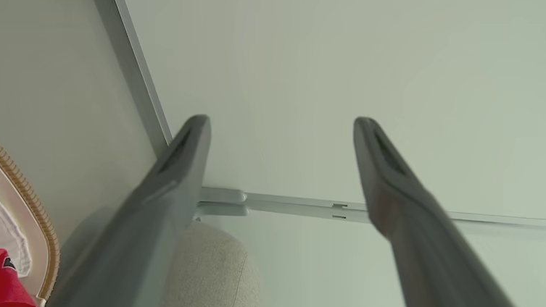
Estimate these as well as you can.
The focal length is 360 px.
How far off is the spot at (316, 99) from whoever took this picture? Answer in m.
Looks like 0.708 m.
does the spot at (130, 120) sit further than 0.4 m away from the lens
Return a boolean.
true
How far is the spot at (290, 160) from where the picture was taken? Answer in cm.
I'd estimate 84.7 cm.
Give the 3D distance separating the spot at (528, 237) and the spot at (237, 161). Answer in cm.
It comes to 71.8 cm.
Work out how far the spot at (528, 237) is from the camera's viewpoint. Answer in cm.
85.7 cm or so.
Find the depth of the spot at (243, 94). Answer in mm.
Its depth is about 730 mm.
